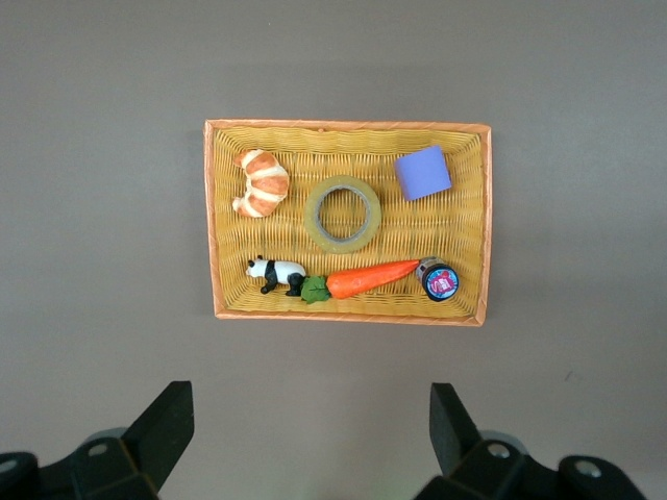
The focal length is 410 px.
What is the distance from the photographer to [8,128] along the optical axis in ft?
2.06

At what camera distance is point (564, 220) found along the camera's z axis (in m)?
0.62

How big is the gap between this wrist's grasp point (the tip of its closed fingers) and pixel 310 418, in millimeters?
561

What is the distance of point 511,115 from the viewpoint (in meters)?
0.60

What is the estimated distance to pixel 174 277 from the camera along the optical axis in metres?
0.66

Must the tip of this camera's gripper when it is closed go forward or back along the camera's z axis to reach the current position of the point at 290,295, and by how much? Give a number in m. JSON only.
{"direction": "forward", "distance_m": 0.455}

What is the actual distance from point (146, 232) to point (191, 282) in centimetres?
10.7

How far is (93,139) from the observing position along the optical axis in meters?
0.63

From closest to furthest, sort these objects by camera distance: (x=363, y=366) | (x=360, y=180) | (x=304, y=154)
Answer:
(x=360, y=180) → (x=304, y=154) → (x=363, y=366)

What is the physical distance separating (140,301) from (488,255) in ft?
1.80

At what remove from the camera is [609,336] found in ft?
2.12

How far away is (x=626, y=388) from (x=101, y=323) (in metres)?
0.88

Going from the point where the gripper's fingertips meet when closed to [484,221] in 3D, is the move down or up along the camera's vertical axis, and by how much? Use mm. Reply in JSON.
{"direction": "up", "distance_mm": 109}

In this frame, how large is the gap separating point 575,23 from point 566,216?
28.1 centimetres

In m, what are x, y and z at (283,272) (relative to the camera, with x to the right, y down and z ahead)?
(-0.080, 0.027, 0.613)

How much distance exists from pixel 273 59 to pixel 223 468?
0.68 meters

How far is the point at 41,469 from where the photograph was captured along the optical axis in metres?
0.10

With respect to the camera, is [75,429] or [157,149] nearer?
[157,149]

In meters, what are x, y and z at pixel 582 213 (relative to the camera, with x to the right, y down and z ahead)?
(0.380, -0.064, 0.622)

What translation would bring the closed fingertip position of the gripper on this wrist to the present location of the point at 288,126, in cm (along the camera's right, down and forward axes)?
(-5.7, -23.9, 39.4)

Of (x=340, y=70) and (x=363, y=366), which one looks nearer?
(x=340, y=70)

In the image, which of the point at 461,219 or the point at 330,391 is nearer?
the point at 461,219

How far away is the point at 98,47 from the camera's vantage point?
60.8cm

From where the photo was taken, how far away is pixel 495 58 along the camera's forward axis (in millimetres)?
594

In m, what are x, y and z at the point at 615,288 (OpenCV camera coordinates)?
(0.443, 0.053, 0.636)

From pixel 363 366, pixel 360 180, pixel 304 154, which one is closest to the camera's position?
pixel 360 180

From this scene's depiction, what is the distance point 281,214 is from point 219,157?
124 millimetres
